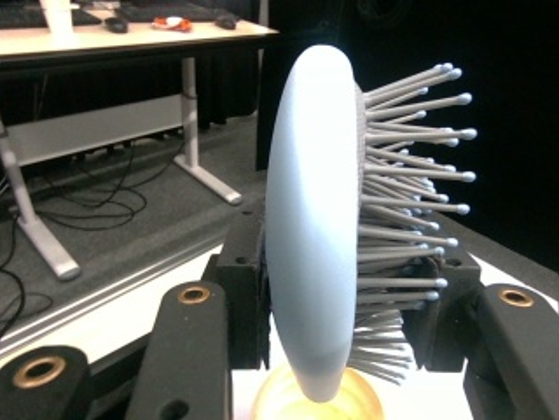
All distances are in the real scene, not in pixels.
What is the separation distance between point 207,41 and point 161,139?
3.941 feet

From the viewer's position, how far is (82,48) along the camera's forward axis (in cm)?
90.4

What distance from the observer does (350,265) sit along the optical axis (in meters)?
0.064

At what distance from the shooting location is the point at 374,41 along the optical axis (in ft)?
4.216

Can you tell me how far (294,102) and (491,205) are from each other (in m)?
1.281

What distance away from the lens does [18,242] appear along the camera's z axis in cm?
144.3

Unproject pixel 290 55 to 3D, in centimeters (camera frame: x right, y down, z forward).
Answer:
(4.5, -59.2, 144.7)

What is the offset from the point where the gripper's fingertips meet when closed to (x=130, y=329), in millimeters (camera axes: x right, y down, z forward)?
(-180, 126, 315)

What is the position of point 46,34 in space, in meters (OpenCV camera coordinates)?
(-0.609, -0.460, 1.014)

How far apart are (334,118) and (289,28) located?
1.483m

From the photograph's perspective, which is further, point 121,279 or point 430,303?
point 121,279

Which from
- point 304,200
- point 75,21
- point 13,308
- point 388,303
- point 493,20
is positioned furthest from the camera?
point 13,308

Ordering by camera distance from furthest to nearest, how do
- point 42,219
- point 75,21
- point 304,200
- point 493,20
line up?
point 42,219 → point 75,21 → point 493,20 → point 304,200

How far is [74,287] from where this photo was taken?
1.299 meters

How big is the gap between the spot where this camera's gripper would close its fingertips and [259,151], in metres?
1.634

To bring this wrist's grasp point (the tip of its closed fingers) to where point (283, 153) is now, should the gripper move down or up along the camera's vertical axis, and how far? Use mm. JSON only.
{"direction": "up", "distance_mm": 18}

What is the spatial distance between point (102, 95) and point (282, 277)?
181.3 cm

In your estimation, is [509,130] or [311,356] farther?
[509,130]

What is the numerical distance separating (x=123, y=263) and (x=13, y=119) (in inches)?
27.32

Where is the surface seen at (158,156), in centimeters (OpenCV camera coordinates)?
(-63.7, -28.1, 202.9)

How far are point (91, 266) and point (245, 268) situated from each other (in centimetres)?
147.0

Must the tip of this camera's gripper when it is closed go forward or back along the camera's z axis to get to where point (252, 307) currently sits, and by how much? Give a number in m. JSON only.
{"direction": "back", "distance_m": 0.032}

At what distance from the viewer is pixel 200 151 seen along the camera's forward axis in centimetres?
211.9

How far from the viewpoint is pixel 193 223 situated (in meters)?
1.621

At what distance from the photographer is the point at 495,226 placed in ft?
3.874

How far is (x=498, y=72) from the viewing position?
1040mm

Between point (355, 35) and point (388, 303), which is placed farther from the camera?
point (355, 35)
